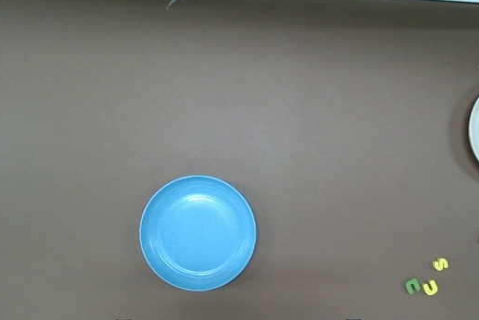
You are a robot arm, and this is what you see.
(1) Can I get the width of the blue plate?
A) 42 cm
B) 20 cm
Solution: B
